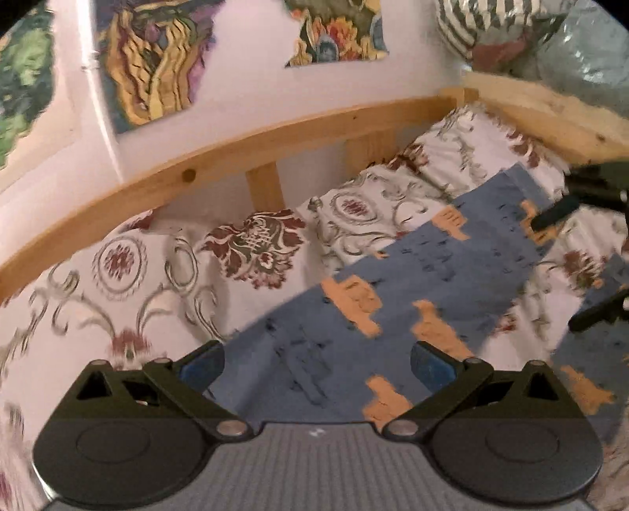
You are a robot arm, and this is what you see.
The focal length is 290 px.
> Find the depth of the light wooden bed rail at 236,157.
Looks like 383 millimeters.
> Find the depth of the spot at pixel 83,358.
Looks like 187 millimeters.
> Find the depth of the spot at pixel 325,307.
Looks like 309 millimeters.
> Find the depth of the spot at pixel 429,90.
Looks like 563 millimeters.
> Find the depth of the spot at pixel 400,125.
Looks like 499 millimeters.
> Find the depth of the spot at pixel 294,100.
Looks like 440 millimeters.
